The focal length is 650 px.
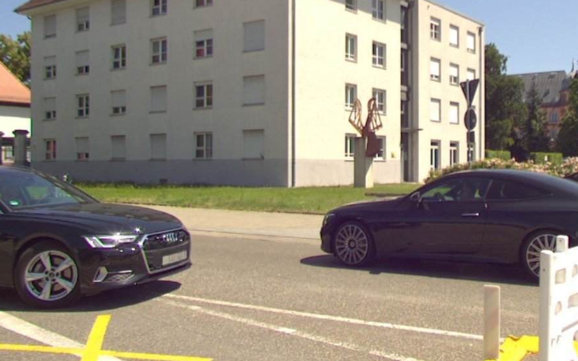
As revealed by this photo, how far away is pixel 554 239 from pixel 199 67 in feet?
98.1

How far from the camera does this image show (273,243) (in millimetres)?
13292

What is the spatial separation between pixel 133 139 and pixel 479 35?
86.9 ft

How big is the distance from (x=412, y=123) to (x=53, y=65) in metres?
24.4

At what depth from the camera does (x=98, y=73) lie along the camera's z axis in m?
41.6

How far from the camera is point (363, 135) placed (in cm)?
3608

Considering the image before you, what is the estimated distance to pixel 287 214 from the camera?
64.3ft

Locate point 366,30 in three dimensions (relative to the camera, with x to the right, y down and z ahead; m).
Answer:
(4.45, -8.35, 36.29)

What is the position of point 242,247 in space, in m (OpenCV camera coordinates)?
(-0.83, 1.21, 12.23)

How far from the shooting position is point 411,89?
4142cm

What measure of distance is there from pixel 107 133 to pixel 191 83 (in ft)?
26.1

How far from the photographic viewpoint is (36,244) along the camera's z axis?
273 inches

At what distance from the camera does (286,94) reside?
3163 cm

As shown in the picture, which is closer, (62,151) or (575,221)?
(575,221)

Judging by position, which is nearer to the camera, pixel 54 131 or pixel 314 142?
pixel 314 142

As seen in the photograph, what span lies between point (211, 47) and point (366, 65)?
8.62 m

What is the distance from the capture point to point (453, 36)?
4495 centimetres

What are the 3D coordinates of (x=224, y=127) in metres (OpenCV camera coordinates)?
(-3.33, -2.74, 34.47)

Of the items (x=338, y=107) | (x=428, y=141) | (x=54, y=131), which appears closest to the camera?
(x=338, y=107)

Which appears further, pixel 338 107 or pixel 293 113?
pixel 338 107

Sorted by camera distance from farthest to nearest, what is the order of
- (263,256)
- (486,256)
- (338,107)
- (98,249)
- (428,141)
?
(428,141) → (338,107) → (263,256) → (486,256) → (98,249)

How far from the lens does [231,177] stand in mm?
34117

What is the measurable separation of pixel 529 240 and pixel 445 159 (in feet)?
121
